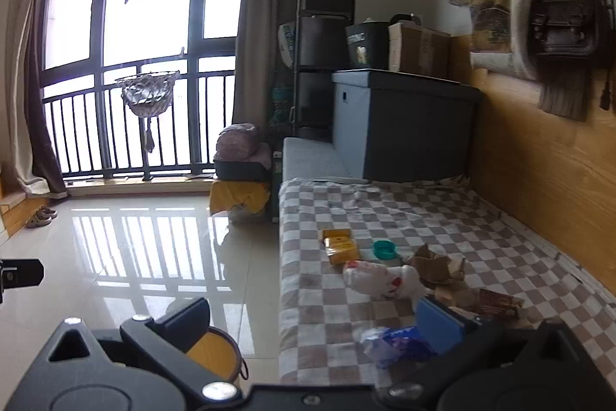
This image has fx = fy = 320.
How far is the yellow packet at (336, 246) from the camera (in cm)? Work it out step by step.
Real size ≈ 6.0 cm
Edges: (325, 250), (354, 240)
Apparent size = √((354 - 325)² + (250 - 240)²) = 31 px
Distance = focal length · real size / apparent size = 320 · 6.0 / 31 = 61.9 cm
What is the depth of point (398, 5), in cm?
136.0
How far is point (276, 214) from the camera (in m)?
1.946
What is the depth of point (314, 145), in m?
1.511
